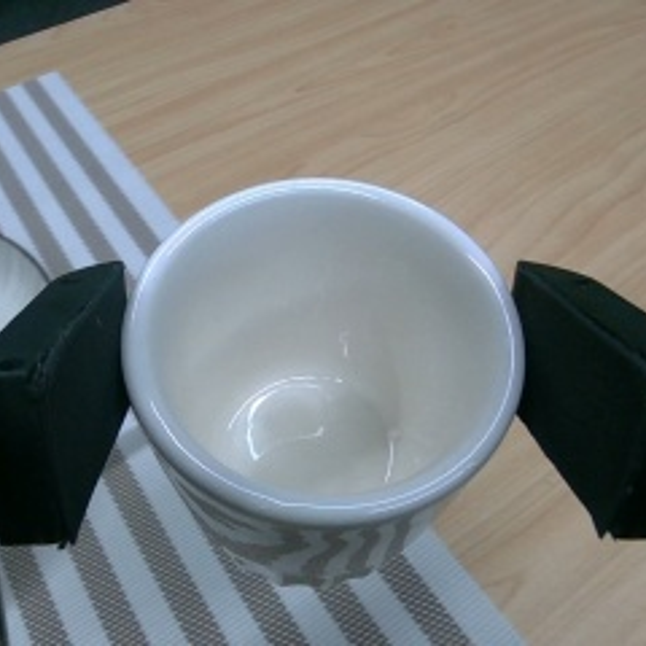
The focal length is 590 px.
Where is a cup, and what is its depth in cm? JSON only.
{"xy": [321, 343], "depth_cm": 14.1}
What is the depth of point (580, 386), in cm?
8.6
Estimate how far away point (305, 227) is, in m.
0.120
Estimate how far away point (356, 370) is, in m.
0.143
